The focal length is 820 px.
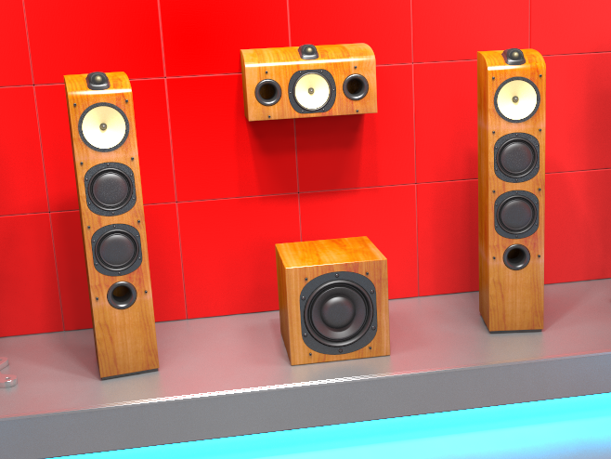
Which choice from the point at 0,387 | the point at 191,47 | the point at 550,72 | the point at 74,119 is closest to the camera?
the point at 74,119

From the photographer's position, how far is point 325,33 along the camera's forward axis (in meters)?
3.28

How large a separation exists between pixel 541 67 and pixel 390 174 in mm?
813

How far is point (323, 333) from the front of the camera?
2901 mm

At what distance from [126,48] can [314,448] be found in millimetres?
1656

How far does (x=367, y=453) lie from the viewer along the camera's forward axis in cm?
278

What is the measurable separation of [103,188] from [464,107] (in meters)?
1.54

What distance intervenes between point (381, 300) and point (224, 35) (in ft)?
3.97

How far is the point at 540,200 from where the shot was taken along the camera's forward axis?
2.98 metres

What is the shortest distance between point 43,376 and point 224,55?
54.6 inches

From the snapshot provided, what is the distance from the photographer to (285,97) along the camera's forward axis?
10.1ft

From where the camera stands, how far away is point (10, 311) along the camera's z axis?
335 centimetres

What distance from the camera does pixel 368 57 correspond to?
3098 mm

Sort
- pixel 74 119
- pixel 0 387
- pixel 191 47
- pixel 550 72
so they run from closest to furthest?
pixel 74 119 < pixel 0 387 < pixel 191 47 < pixel 550 72

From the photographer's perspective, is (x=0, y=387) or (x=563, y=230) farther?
(x=563, y=230)

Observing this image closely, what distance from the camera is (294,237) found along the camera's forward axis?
344 cm

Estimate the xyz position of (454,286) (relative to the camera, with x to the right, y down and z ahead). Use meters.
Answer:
(0.65, 0.25, 3.59)

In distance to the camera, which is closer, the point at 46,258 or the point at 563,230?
the point at 46,258

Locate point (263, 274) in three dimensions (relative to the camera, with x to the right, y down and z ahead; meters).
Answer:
(-0.18, 0.19, 3.46)

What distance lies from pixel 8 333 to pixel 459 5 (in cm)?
226

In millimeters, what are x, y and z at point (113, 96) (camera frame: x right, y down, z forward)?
(-626, -436, 2695)

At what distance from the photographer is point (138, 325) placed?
2.88 meters

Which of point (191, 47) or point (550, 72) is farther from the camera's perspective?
point (550, 72)
